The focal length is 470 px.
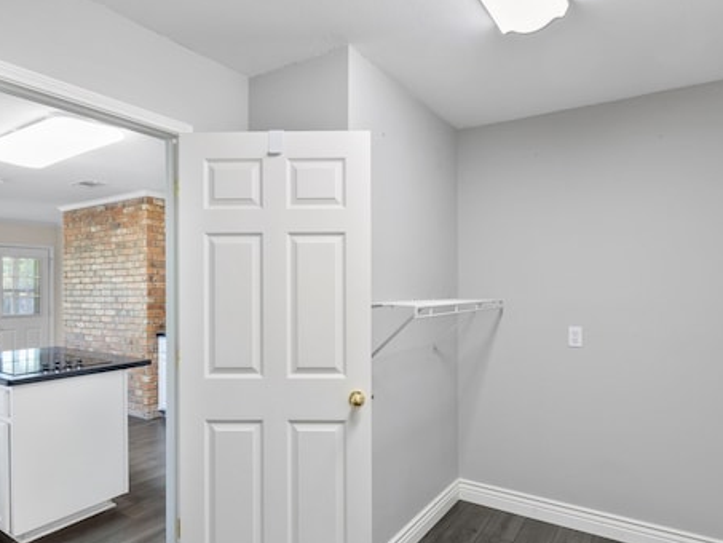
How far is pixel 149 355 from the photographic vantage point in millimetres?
5092

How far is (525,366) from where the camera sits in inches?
116

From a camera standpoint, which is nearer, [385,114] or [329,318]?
[329,318]

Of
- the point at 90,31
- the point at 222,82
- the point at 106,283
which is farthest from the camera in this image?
the point at 106,283

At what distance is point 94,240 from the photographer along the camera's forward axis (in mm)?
5685

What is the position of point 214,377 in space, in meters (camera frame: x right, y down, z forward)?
(-0.63, 0.45, 1.98)

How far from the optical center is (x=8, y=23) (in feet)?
4.90

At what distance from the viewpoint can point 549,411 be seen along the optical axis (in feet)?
9.38

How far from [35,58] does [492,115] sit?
2.36 m

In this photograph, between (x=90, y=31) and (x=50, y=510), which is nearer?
(x=90, y=31)

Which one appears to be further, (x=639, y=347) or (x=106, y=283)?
(x=106, y=283)

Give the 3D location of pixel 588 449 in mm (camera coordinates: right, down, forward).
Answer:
(1309, 1032, 2742)

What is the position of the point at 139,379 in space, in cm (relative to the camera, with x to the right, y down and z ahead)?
(-249, 121, 518)

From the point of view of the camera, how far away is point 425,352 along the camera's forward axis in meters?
2.72

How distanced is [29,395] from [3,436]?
0.83 feet

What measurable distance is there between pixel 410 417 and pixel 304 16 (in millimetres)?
1996

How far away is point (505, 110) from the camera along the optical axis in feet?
9.41

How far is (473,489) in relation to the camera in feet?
10.1

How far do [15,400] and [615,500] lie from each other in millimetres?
3368

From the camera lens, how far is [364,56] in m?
2.22

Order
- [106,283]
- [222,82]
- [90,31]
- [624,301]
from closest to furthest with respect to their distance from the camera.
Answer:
[90,31] < [222,82] < [624,301] < [106,283]

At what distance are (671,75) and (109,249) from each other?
5551mm

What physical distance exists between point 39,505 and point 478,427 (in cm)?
264
